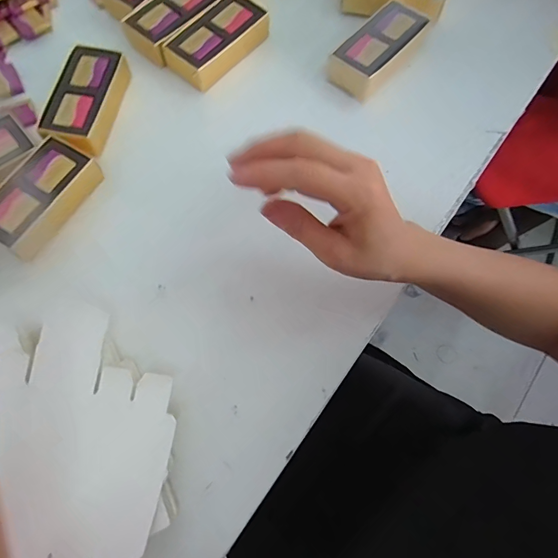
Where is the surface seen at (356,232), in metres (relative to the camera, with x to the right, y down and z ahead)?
(0.047, -0.028, 0.242)

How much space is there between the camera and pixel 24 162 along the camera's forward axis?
15.20 inches

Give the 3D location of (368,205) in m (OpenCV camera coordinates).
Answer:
(0.052, -0.042, 0.230)

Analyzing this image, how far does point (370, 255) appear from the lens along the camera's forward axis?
0.835 feet

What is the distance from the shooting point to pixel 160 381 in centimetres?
32.4

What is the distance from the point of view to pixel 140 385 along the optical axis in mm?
322

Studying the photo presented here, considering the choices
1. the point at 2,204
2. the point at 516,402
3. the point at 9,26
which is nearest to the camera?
the point at 2,204

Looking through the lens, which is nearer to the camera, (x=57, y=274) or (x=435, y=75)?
(x=57, y=274)

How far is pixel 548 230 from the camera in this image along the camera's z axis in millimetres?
1044

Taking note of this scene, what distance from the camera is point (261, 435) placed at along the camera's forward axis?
33.1 centimetres

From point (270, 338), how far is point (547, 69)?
447 mm

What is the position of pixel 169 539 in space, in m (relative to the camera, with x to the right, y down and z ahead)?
(-0.084, 0.200, 0.300)

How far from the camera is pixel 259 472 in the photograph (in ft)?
1.061

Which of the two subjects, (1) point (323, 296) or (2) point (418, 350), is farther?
(2) point (418, 350)

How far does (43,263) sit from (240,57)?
307 millimetres

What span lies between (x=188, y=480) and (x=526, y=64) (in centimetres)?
57.1

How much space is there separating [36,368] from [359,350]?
10.72 inches

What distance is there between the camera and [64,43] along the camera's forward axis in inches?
18.44

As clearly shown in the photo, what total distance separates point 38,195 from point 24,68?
189 millimetres

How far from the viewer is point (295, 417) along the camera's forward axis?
0.336 metres

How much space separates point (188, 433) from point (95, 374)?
9.0cm

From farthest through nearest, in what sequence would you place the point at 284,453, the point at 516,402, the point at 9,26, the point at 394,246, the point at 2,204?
the point at 516,402 > the point at 9,26 > the point at 2,204 > the point at 284,453 > the point at 394,246

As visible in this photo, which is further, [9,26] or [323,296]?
[9,26]
